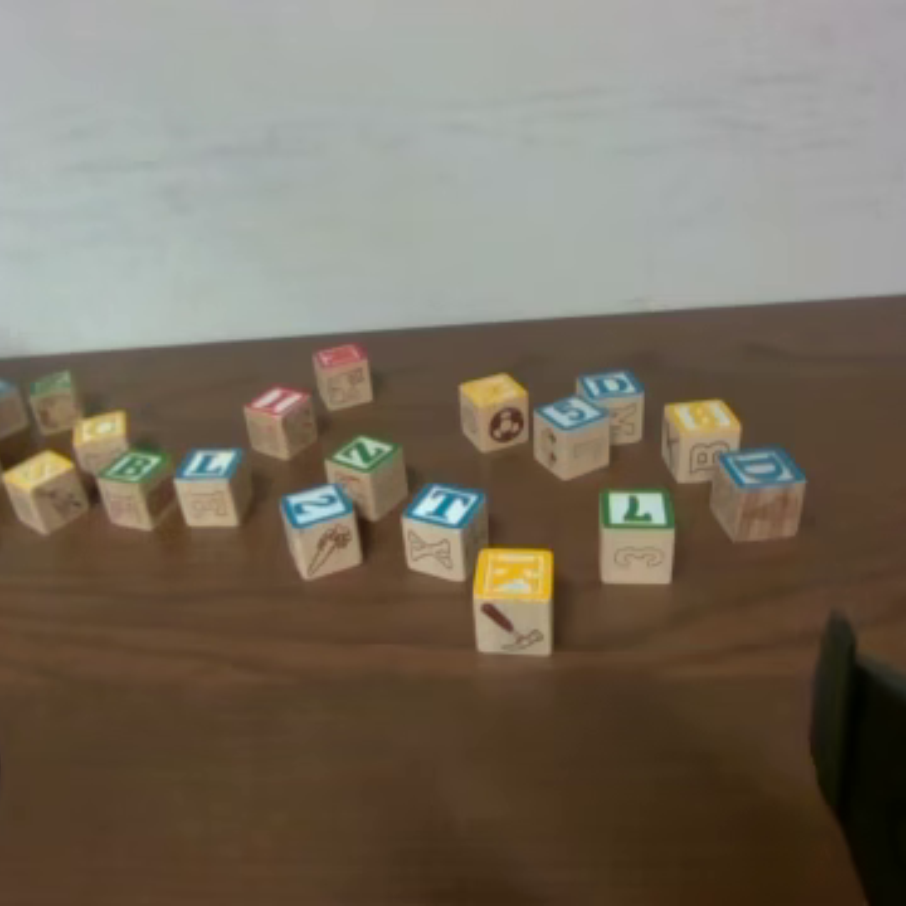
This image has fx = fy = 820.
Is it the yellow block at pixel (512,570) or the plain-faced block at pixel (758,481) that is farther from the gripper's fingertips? plain-faced block
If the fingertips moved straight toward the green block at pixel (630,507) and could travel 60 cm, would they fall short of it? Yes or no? No
